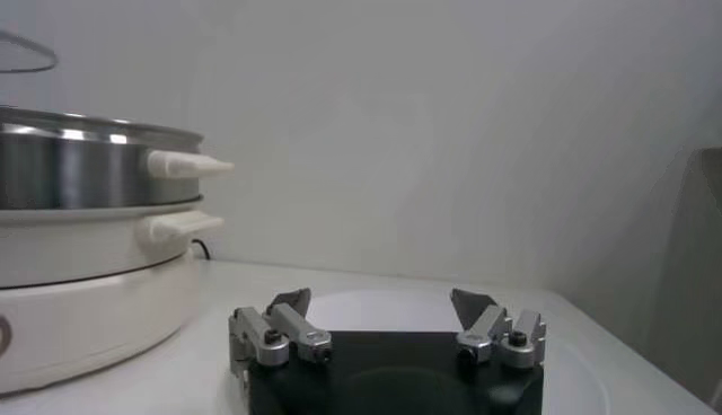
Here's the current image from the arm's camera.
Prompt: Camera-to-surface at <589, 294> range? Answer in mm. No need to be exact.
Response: Somewhere near 700 mm.

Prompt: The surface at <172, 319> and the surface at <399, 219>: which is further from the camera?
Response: The surface at <399, 219> is the farther one.

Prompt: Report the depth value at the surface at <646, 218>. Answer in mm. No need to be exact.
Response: Its depth is about 676 mm.

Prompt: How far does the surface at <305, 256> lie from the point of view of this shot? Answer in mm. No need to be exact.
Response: I'd estimate 719 mm.

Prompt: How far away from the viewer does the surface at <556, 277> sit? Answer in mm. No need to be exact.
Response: 699 mm or so.

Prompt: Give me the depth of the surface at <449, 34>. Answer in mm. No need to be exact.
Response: The depth is 653 mm.

